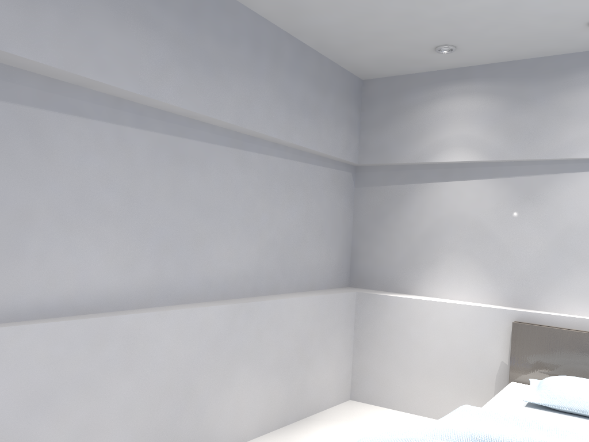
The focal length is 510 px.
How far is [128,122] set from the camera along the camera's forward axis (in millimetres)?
2664

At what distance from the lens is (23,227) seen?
88.4 inches

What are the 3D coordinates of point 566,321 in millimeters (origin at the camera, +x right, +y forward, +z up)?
(1871, 3512, -691)

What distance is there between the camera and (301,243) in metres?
3.98

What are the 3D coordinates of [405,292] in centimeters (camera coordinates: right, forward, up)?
(94, 431, -61)

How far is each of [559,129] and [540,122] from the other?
14 centimetres

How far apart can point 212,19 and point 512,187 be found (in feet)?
8.15

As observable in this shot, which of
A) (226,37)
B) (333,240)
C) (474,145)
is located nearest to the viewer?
(226,37)

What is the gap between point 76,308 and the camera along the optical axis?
2463 mm

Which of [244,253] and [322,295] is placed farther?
[322,295]

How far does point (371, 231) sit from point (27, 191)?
2948 millimetres

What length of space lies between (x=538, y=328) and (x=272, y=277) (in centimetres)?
187

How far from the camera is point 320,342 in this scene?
3890mm

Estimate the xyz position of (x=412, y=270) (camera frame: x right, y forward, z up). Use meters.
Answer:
(0.99, 4.29, -0.41)

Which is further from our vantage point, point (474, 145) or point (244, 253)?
point (474, 145)

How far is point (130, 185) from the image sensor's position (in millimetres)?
2689

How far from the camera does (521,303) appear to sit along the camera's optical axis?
3.78 metres

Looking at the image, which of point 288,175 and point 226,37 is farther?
point 288,175

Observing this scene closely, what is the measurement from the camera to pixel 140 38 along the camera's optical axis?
2.52 m

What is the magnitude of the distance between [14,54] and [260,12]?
1660 mm

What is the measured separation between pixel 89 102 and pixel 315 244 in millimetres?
2179

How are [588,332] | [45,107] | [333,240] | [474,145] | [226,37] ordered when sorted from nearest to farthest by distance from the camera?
[45,107]
[226,37]
[588,332]
[474,145]
[333,240]

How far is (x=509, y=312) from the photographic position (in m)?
3.69
